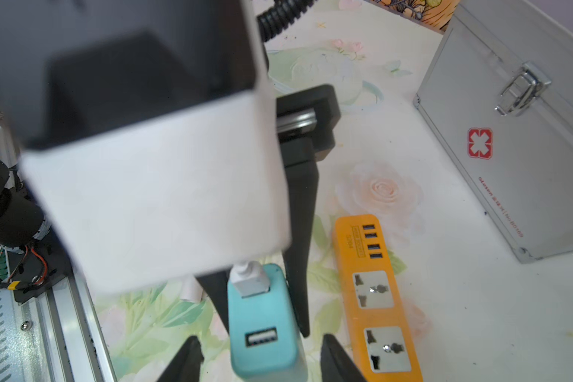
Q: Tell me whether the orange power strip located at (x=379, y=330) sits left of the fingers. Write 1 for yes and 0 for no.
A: 0
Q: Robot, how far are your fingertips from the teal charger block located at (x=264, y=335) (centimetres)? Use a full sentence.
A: The teal charger block located at (x=264, y=335) lies roughly 0.5 cm from the fingertips.
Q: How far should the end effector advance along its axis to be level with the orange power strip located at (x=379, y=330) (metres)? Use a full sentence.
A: Ignoring sideways offset, the orange power strip located at (x=379, y=330) is ahead of the fingertips along the approach axis by 0.097 m.
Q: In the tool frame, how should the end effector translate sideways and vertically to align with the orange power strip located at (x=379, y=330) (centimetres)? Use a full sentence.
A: The sideways and vertical offset from the gripper's axis to the orange power strip located at (x=379, y=330) is 11.0 cm right and 11.6 cm down.
